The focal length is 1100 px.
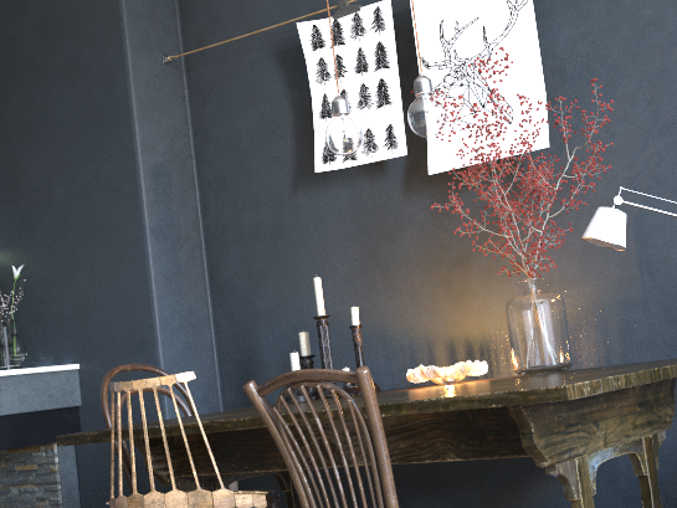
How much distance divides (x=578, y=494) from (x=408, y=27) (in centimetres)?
198

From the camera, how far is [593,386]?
88.0 inches

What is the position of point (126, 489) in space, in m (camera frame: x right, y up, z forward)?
(-0.84, -0.93, 4.35)

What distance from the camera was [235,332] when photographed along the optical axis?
14.5 ft

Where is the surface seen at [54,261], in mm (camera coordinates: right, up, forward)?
(-1191, -32, 4642)

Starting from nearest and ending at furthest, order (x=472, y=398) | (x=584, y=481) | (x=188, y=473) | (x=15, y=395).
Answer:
(x=472, y=398) → (x=584, y=481) → (x=188, y=473) → (x=15, y=395)

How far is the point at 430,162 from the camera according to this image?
3.70 m

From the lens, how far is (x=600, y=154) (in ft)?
11.3

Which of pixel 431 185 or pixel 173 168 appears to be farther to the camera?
pixel 173 168

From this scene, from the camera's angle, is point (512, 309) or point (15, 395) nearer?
point (512, 309)

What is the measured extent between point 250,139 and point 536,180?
1.54m

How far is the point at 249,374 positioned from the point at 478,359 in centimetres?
106

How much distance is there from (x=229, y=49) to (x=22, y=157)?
1.06m

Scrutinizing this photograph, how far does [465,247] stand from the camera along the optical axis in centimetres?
375

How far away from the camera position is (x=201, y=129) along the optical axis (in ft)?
14.9

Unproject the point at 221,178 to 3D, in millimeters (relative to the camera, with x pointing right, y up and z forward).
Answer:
(-470, 305, 4461)

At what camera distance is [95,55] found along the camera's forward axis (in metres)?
4.49

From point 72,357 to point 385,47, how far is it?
6.06 feet

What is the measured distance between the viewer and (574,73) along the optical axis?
11.5 ft

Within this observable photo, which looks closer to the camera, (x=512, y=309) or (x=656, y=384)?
(x=656, y=384)

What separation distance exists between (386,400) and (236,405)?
190cm

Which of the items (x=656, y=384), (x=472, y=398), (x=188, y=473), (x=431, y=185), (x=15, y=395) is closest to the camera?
(x=472, y=398)

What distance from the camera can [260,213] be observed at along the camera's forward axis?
433 centimetres
